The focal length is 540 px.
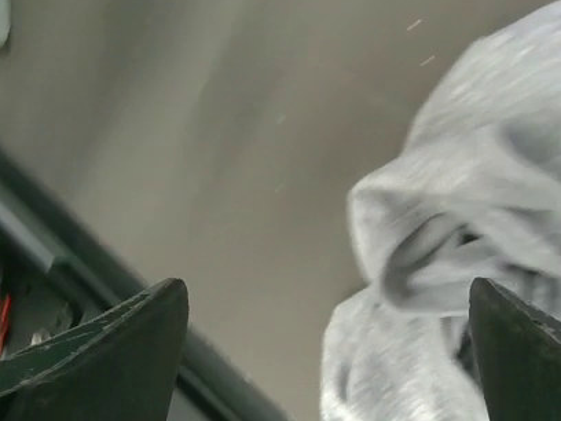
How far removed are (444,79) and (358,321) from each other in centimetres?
12.7

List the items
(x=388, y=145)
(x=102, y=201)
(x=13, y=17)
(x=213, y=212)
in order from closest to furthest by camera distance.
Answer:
1. (x=388, y=145)
2. (x=213, y=212)
3. (x=102, y=201)
4. (x=13, y=17)

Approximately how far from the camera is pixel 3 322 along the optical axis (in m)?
0.432

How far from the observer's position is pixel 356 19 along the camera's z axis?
29.5cm

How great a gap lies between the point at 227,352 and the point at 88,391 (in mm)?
253

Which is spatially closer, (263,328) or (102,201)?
(263,328)

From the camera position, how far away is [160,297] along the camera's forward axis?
0.130m

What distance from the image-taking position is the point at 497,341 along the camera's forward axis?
120 millimetres

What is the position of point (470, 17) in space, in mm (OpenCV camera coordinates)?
(96, -98, 263)

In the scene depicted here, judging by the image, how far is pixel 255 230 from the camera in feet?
1.079

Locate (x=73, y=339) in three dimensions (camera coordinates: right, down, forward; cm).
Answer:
(-3.8, 2.4, 10.3)

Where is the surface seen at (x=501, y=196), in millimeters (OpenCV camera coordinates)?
(87, -6, 205)

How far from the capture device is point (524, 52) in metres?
0.227

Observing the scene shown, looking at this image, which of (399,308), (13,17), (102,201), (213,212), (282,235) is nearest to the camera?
(399,308)

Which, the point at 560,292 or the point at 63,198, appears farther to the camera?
the point at 63,198

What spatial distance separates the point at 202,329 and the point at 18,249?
0.173 m

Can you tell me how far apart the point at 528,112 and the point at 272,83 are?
15.3cm

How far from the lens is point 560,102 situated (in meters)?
0.217

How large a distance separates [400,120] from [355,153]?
0.101 feet

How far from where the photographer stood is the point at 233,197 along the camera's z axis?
1.107 feet

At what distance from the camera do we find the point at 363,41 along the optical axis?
293mm

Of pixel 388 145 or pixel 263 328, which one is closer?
pixel 388 145

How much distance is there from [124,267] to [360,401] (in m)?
0.207
